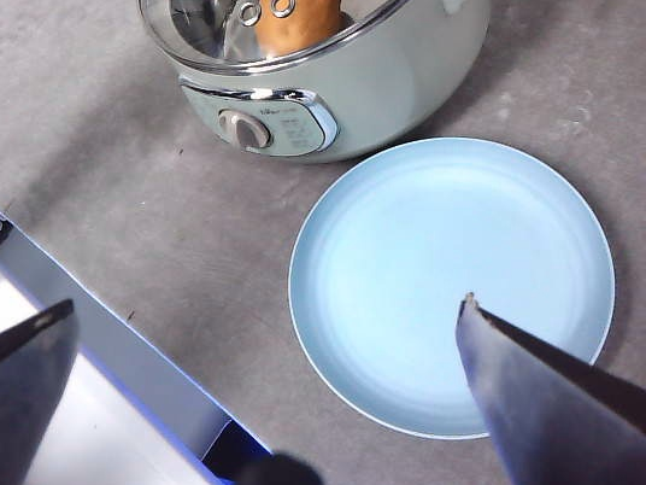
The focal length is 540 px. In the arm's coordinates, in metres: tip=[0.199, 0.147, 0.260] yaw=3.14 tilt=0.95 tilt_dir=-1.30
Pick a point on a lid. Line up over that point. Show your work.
Lid: pixel (234, 0)
Spot straight below the gripper: (406, 444)
Gap right in the picture ≈ -0.097 m
Gap up in the picture ≈ 0.352 m
Picture right, in the arm's axes = (cos(yaw), sin(yaw)) = (cos(3.14), sin(3.14)) = (-1.000, 0.002)
Picture up, in the arm's axes = (-sin(yaw), cos(yaw)) = (-0.002, -1.000)
Move = gap right × picture right + gap up × picture up = -0.097 × (-1.000, 0.002) + 0.352 × (-0.002, -1.000) = (0.096, -0.352) m
Target = tip + move = (0.199, 0.147) + (0.096, -0.352) = (0.295, -0.205) m
Length of the move = √(0.096² + (-0.352)²) = 0.365 m
Lined up before moving (within 0.02 m)? 0.365 ≥ 0.02, so no
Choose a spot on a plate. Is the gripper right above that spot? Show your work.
Plate: pixel (435, 220)
Spot straight below the gripper: (406, 444)
Gap right in the picture ≈ 0.040 m
Gap up in the picture ≈ 0.145 m
Picture right, in the arm's axes = (cos(yaw), sin(yaw)) = (cos(3.14), sin(3.14)) = (-1.000, 0.002)
Picture up, in the arm's axes = (-sin(yaw), cos(yaw)) = (-0.002, -1.000)
Move = gap right × picture right + gap up × picture up = 0.040 × (-1.000, 0.002) + 0.145 × (-0.002, -1.000) = (-0.040, -0.145) m
Target = tip + move = (0.199, 0.147) + (-0.040, -0.145) = (0.159, 0.002) m
Length of the move = √((-0.040)² + (-0.145)²) = 0.150 m
Lined up (within 0.02 m)? 0.150 ≥ 0.02, so no
